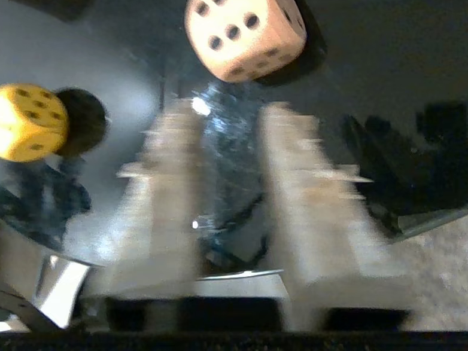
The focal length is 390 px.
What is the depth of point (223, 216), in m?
0.254
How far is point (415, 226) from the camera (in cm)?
19.6
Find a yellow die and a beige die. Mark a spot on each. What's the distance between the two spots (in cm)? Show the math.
Yellow die: at (23, 121), depth ~ 29.4 cm
Beige die: at (246, 30), depth ~ 18.9 cm
Gap in the image plane ~ 16.2 cm
Depth gap = 29.4 - 18.9 = 10.5 cm
Straight-line distance = sqrt(gap in the image plane**2 + depth gap**2) = sqrt(16.2**2 + 10.5**2) = 19.3 cm
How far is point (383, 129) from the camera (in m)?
0.202
